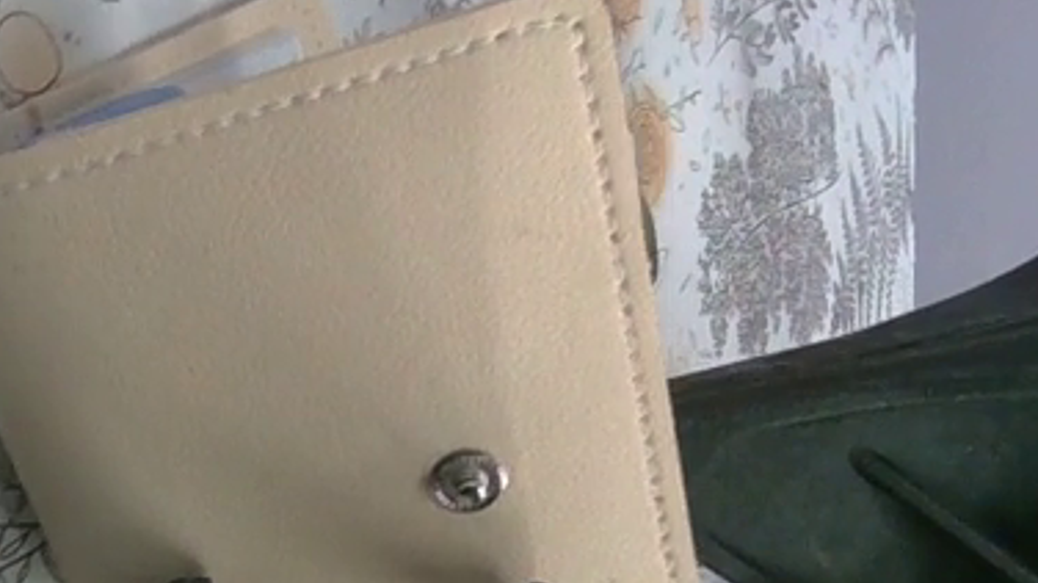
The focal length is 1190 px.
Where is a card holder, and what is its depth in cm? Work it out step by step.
Location: (296, 280)
Edge pixels: (41, 520), (662, 362)
Size in pixels = sqrt((662 - 41)^2 + (520 - 362)^2) = 641 px
Real size ≈ 7.5 cm
Depth = focal length * real size / size in pixels = 1190 * 7.5 / 641 = 13.9 cm
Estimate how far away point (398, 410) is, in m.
0.135
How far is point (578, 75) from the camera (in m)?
0.121
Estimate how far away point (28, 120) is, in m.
0.143
